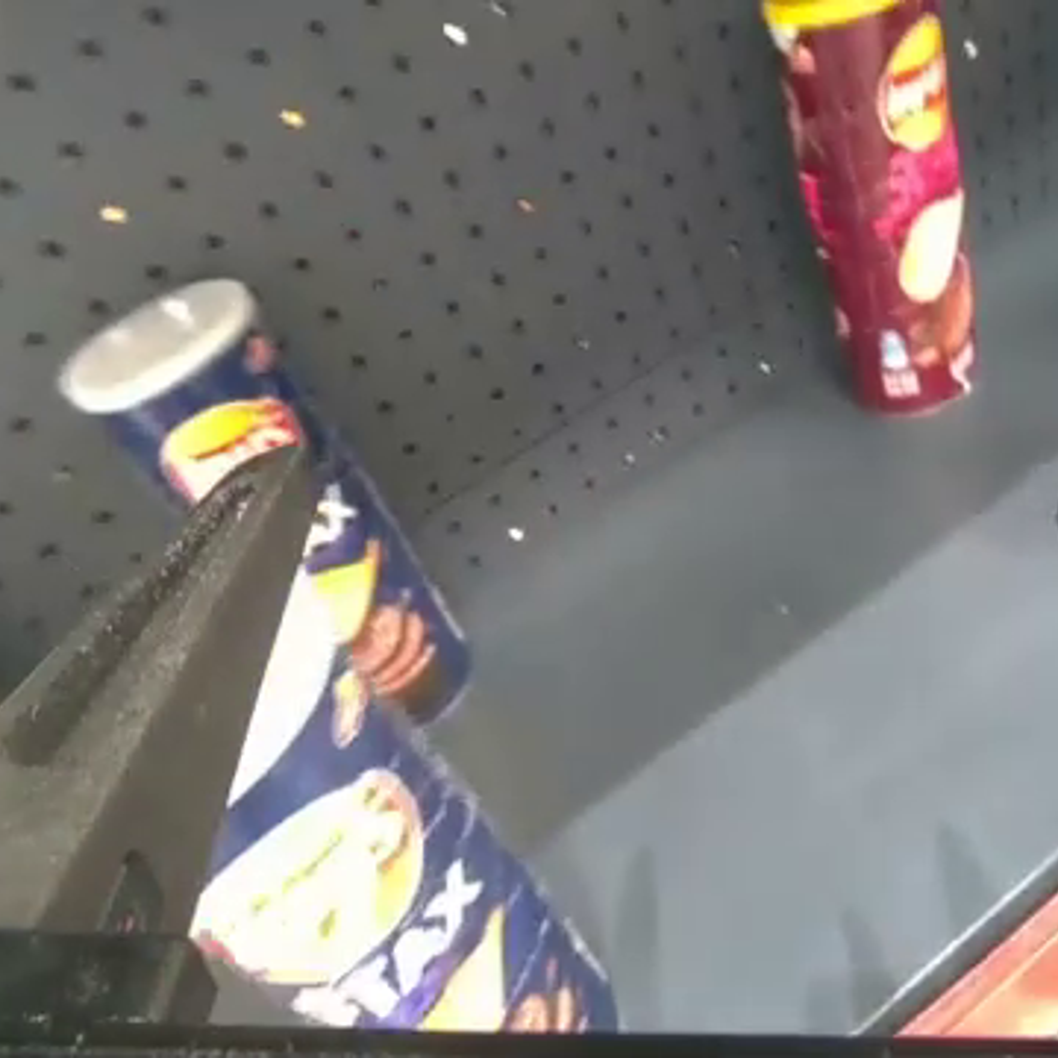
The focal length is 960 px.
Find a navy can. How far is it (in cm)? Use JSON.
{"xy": [371, 909], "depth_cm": 21.4}
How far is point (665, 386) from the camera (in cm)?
50.4
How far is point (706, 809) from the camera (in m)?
0.38
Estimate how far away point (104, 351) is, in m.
0.33
